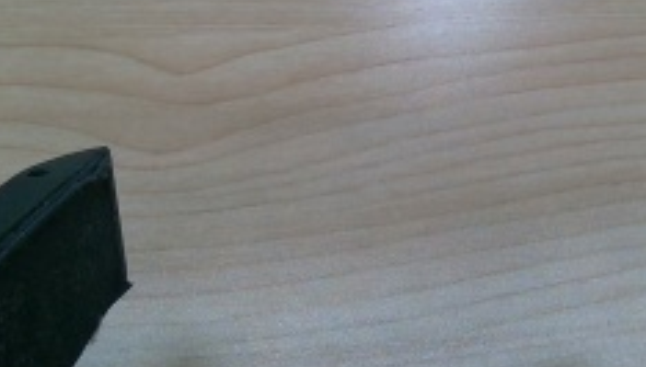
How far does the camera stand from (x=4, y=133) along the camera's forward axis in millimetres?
163

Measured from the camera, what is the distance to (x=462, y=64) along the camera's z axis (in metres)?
0.175

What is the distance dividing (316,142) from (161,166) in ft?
0.133

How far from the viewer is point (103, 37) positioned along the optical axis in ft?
0.601

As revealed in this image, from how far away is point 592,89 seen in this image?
169 mm

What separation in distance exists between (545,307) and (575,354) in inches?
0.46

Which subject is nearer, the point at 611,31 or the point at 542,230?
the point at 542,230

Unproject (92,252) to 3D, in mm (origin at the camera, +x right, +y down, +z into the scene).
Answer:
(-31, 9, 84)

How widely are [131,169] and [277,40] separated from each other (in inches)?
2.33

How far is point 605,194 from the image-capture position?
15.0cm

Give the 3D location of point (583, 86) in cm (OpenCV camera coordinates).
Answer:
(7.6, -2.8, 17.0)

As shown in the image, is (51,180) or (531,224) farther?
(531,224)

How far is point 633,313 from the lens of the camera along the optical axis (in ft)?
0.436

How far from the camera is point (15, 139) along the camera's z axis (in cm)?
16.3

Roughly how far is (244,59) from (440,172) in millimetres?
68

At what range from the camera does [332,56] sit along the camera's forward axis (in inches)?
7.00

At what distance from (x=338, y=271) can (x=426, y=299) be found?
2.1 cm

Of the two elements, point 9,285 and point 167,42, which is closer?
point 9,285

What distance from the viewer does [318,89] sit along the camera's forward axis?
0.171 metres

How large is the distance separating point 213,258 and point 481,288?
0.206ft

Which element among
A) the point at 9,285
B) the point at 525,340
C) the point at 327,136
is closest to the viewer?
the point at 9,285

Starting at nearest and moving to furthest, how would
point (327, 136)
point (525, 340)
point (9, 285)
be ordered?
point (9, 285) → point (525, 340) → point (327, 136)

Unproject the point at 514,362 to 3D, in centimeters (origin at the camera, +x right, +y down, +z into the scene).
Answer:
(4.1, 3.8, 12.8)
